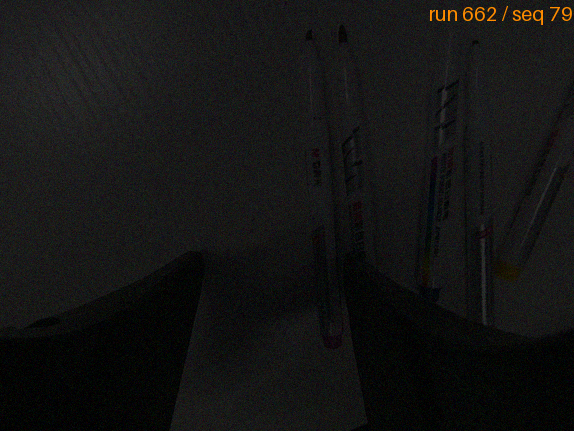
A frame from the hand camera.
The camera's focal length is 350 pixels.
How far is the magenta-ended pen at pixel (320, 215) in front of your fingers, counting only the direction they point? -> 0.6 in
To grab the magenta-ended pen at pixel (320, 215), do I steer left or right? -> right
